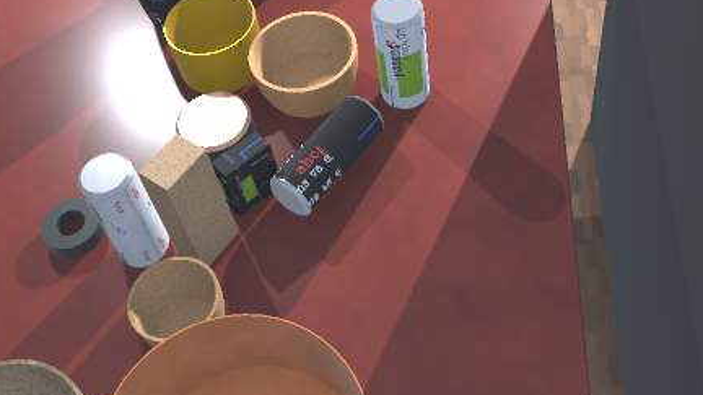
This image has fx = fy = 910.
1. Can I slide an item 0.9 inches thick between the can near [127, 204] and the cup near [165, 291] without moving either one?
Yes.
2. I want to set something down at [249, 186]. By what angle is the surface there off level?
About 90 degrees.
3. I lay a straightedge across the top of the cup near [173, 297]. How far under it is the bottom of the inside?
About 2.4 inches.
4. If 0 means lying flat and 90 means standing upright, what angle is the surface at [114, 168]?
About 0 degrees.
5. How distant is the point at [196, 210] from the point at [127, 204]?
About 2.5 inches.
